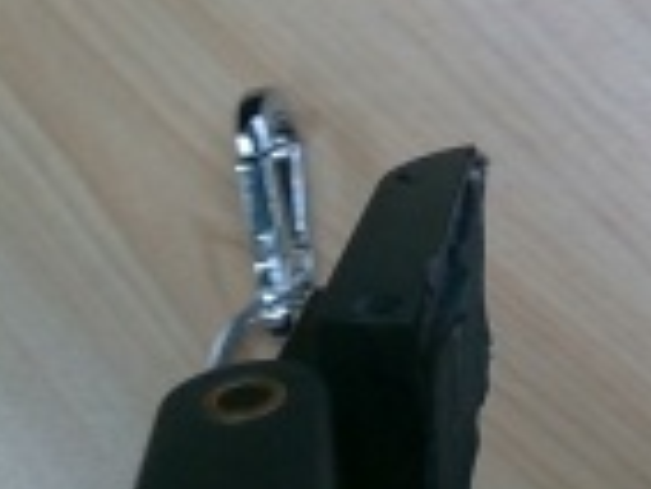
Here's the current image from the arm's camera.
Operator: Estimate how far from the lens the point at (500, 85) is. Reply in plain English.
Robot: The depth is 198 millimetres.
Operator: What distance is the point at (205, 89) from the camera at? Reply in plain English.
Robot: Maybe 215 millimetres.
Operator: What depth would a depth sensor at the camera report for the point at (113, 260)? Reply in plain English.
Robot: Its depth is about 212 millimetres.
